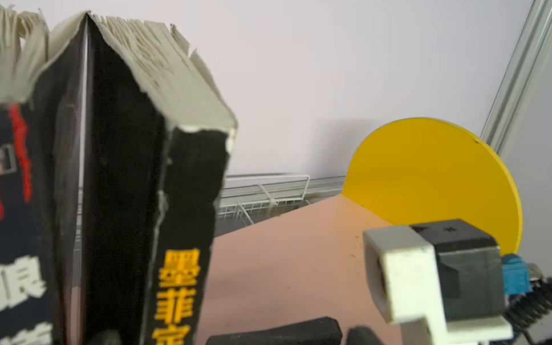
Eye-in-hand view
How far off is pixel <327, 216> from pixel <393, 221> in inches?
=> 3.4 inches
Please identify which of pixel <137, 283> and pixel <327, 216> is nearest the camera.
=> pixel <137, 283>
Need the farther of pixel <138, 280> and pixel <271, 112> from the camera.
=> pixel <271, 112>
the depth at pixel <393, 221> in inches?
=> 20.3 inches
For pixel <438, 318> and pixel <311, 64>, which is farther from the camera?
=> pixel <311, 64>
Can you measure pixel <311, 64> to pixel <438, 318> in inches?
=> 15.8 inches
